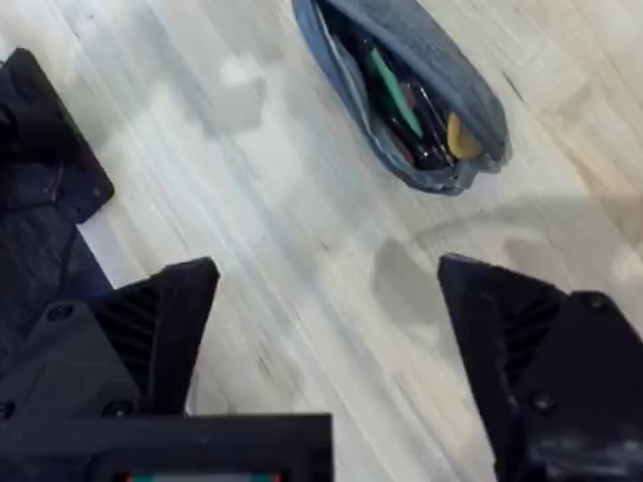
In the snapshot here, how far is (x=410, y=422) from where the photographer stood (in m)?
0.45

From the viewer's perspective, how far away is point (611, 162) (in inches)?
14.60

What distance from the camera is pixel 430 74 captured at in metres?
0.32

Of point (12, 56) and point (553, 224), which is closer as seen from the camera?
point (553, 224)

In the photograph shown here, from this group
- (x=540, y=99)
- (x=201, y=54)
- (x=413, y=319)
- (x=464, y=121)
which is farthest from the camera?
(x=201, y=54)

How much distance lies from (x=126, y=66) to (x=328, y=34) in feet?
0.88

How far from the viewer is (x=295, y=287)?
473 mm

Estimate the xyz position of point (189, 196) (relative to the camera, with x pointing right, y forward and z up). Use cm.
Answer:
(-13.5, 50.1, 4.6)

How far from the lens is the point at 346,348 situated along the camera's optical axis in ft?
1.52

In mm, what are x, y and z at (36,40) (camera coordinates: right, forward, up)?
(-318, 546, 224)

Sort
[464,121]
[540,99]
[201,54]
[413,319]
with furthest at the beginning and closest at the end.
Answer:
[201,54] → [413,319] → [540,99] → [464,121]

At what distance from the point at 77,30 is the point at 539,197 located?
0.50 metres

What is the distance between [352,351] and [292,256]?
0.348 feet

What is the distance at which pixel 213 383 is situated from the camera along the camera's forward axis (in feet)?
1.70

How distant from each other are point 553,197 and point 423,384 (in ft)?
0.64

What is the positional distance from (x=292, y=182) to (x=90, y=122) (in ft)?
0.81

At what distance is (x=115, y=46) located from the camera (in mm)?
512

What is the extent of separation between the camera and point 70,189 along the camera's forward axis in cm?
53.8

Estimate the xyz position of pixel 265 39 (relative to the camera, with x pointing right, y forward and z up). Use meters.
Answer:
(-0.052, 0.455, 0.188)

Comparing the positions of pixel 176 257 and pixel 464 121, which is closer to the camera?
pixel 464 121

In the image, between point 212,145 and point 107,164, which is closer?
point 212,145

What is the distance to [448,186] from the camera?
0.38 meters

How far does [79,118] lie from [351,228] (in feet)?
1.08
